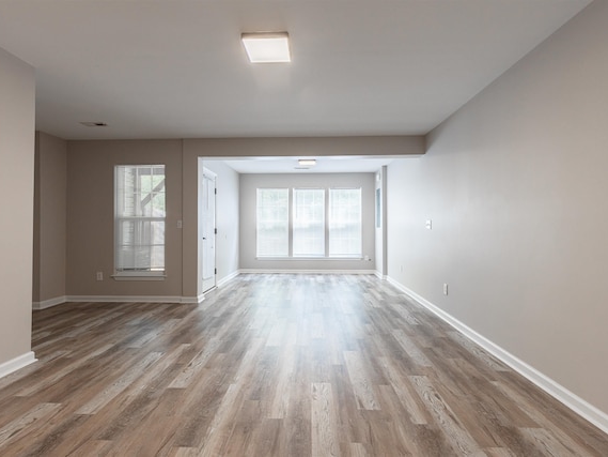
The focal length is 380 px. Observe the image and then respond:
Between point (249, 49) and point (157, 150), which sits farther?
point (157, 150)

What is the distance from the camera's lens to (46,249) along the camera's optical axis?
5392 mm

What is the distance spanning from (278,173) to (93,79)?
617cm

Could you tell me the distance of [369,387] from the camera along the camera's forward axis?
2.65 metres

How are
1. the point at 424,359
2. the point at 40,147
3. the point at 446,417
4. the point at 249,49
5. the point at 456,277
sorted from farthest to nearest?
the point at 40,147 > the point at 456,277 > the point at 424,359 > the point at 249,49 > the point at 446,417

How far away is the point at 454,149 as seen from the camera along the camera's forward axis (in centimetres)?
437

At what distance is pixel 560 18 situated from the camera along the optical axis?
243 cm

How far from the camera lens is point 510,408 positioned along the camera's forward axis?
2.37m

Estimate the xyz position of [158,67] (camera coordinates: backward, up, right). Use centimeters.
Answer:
(-314, 135, -122)

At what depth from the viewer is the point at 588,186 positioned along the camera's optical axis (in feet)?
7.47

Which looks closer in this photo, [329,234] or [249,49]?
[249,49]

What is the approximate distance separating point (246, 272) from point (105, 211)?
4.19 m

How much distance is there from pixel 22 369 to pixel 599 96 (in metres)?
4.40

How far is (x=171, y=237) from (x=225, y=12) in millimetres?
3990

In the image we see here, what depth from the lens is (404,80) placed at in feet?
11.3

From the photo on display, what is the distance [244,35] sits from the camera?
2.59 m

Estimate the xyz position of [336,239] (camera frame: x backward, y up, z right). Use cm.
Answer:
(-943, -27, 79)

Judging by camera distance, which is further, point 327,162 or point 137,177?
point 327,162

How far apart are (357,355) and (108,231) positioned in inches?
174

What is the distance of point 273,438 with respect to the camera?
201 centimetres

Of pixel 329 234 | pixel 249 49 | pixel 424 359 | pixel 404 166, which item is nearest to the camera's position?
pixel 249 49

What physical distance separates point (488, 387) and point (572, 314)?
743 mm

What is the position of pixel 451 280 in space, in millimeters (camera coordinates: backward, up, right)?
(-4457, -613, 1723)
